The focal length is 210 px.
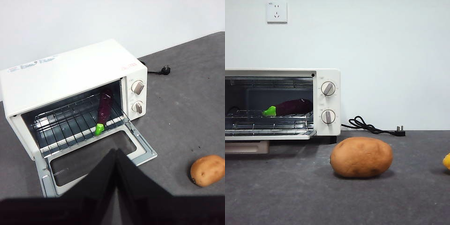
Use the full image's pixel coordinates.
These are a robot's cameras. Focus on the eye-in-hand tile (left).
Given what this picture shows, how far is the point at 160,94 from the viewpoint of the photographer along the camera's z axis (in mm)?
778

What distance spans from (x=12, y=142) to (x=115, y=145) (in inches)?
12.87

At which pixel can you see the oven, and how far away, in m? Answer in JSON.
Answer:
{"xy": [65, 70], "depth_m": 0.571}

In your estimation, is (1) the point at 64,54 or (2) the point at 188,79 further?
(2) the point at 188,79

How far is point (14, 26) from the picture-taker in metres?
0.701

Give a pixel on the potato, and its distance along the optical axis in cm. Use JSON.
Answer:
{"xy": [208, 170], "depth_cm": 49.1}

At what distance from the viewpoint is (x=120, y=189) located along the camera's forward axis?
104 millimetres

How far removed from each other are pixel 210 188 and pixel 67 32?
0.678m

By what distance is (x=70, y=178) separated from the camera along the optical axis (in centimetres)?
56.8

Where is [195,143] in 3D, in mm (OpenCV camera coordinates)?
(238, 90, 611)

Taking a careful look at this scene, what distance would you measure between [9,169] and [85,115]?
26.3 centimetres

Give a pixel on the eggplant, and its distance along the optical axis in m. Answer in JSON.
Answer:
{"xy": [103, 109], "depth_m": 0.587}

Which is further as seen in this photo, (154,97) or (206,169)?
(154,97)

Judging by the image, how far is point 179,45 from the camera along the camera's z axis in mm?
1030

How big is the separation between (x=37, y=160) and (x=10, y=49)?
1.358 ft

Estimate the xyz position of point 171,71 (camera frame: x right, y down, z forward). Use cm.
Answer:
(24.3, -16.7, 87.6)

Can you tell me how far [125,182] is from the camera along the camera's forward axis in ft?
0.291

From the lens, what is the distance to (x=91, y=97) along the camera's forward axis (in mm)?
736

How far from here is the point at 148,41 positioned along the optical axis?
955 millimetres

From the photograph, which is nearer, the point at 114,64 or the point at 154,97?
the point at 114,64
